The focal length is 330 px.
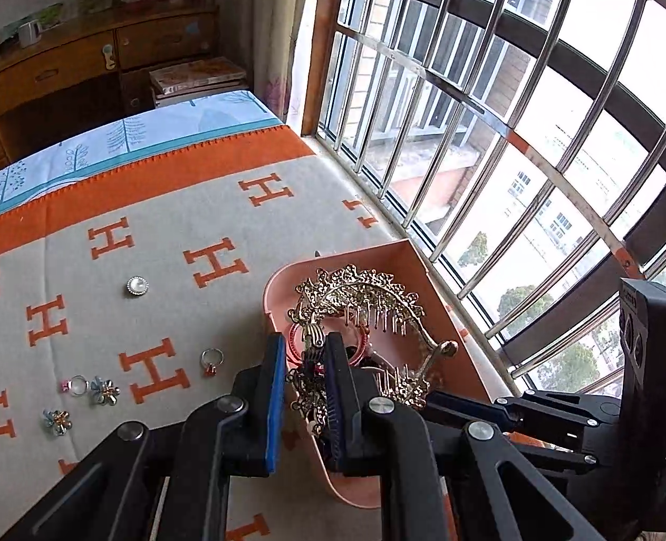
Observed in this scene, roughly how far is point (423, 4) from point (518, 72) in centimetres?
27.0

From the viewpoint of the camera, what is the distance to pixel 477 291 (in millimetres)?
701

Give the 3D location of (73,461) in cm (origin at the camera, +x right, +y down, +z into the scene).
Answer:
(-18.5, 14.6, 15.0)

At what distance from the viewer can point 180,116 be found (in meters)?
0.41

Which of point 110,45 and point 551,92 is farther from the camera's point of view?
point 110,45

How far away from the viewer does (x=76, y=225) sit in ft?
0.86

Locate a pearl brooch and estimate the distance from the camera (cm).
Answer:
[137,285], 24.3 cm

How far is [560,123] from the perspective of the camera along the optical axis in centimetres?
39.6

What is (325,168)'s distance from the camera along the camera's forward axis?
38.2 centimetres

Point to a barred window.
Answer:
[511, 114]

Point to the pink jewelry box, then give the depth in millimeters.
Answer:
(354, 491), 189 millimeters

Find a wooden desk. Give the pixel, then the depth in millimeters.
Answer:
(64, 83), 618 millimeters

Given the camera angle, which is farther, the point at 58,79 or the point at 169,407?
the point at 58,79

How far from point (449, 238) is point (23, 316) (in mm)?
768

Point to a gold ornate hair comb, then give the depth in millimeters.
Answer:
(354,304), 133 millimeters

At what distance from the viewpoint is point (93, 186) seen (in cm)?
29.7

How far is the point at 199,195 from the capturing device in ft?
1.04

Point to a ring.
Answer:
(211, 360)

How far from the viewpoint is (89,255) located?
24.9 centimetres

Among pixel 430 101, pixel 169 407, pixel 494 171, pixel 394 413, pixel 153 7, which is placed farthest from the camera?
pixel 153 7

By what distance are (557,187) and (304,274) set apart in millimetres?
476

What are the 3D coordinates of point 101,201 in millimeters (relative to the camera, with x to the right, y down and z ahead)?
(-255, -77, 288)

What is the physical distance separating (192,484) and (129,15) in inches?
48.78
